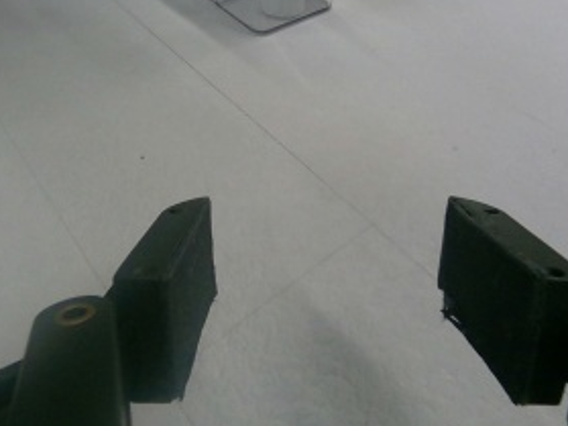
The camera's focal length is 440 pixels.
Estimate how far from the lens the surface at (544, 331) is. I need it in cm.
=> 6.8 cm or so.
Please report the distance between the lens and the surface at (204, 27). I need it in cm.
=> Estimated at 25.2 cm.
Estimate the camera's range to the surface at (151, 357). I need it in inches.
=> It's about 2.9 in away.
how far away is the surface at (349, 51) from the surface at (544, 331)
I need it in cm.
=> Close to 20.5 cm.
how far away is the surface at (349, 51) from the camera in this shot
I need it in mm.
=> I'd say 242 mm.
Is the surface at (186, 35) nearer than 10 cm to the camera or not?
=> no
